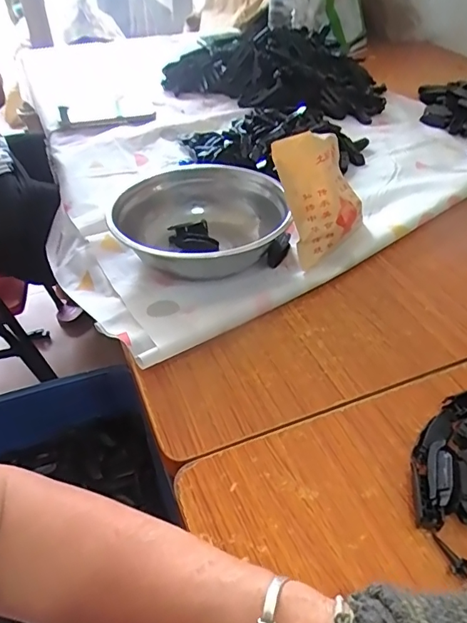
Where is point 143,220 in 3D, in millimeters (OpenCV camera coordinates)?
(-105, -107, 557)

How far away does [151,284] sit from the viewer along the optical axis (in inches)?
20.15

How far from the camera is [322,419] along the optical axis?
1.304 feet

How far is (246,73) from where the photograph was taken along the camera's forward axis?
92.3 cm

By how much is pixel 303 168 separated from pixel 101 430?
583 mm

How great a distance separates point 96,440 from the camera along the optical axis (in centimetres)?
83.1

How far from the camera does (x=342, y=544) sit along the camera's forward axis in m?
0.326

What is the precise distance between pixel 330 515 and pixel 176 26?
216.2cm

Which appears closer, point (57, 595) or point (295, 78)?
point (57, 595)

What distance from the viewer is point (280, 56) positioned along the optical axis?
89.8cm

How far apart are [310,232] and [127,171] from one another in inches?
12.80

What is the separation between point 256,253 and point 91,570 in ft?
1.087

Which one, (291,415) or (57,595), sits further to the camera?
(291,415)

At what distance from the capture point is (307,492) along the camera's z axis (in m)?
0.351

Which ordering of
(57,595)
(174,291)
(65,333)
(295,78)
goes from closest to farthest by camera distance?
(57,595)
(174,291)
(295,78)
(65,333)

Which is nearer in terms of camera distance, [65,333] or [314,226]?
[314,226]

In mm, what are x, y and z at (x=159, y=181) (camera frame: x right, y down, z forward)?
(-92, -162, 593)

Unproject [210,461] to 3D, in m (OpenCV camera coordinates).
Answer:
(-0.018, 0.116, 0.369)

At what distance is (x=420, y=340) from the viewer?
0.468 m

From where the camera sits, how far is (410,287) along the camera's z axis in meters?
0.517

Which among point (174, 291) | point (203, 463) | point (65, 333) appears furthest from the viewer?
point (65, 333)

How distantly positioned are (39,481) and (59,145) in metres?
0.620

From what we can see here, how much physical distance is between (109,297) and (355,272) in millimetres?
273
